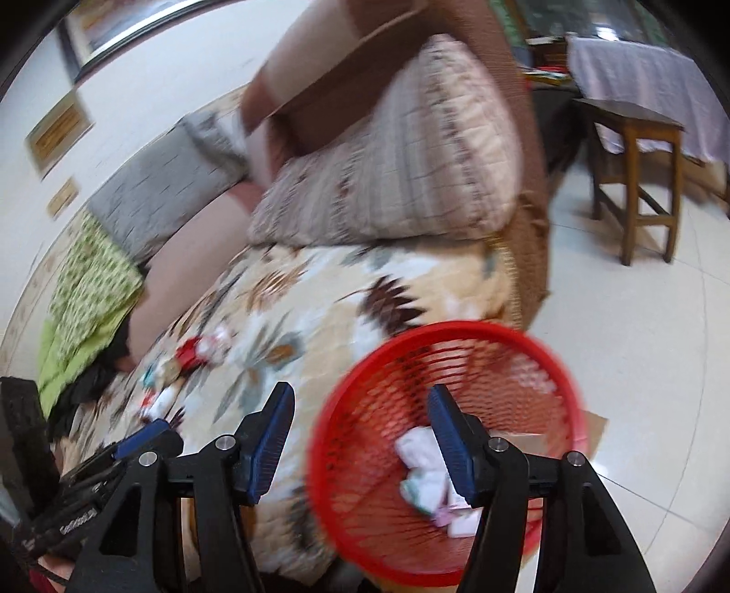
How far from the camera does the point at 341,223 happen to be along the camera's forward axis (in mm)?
461

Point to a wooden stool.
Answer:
(639, 183)

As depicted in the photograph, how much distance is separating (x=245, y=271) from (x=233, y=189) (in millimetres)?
436

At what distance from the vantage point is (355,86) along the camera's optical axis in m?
0.468

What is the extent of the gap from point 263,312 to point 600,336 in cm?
78.0

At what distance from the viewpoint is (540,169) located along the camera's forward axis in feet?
1.270

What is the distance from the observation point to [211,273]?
2.590 feet

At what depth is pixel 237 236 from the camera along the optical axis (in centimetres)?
81.4

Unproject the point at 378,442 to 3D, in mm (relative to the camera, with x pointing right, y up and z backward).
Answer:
(18, -130, -265)

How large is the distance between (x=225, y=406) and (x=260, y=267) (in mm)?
353

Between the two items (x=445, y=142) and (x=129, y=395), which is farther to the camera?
(x=129, y=395)

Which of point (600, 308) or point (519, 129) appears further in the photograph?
point (600, 308)

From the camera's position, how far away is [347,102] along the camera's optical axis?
52.5 centimetres

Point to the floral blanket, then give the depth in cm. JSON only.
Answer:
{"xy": [320, 319], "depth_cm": 35.0}

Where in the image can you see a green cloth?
[91,292]

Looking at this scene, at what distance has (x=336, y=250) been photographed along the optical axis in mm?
484

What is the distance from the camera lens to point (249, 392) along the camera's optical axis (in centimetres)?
32.0

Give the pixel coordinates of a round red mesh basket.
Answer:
(365,456)

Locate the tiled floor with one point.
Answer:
(639, 342)

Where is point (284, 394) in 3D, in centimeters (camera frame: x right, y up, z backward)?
(-3.1, -3.3, -10.9)

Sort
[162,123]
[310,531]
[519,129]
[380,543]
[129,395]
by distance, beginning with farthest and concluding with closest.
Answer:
[162,123]
[129,395]
[519,129]
[310,531]
[380,543]

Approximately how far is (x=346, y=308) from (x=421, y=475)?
0.214 metres
